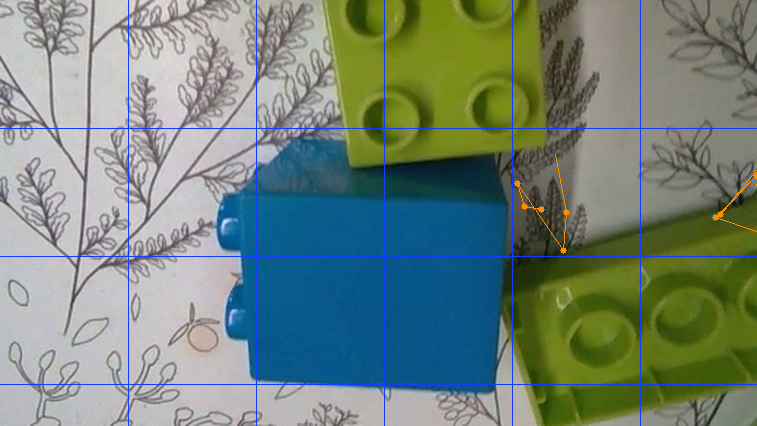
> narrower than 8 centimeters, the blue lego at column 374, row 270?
yes
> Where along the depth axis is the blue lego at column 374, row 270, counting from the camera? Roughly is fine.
approximately 8 centimeters
